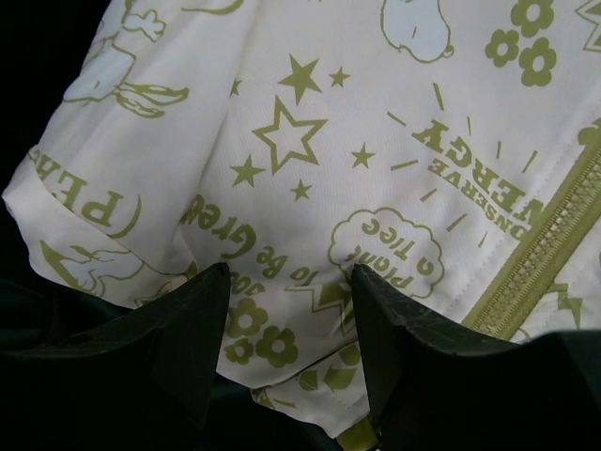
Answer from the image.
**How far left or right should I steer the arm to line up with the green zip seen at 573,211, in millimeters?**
Right: 109 millimeters.

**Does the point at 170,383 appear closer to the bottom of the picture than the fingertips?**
Yes.

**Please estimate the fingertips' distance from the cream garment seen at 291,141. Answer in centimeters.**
5.3 centimeters.

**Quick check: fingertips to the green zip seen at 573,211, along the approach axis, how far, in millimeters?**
11 millimeters.

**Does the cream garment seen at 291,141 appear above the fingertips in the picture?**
Yes.

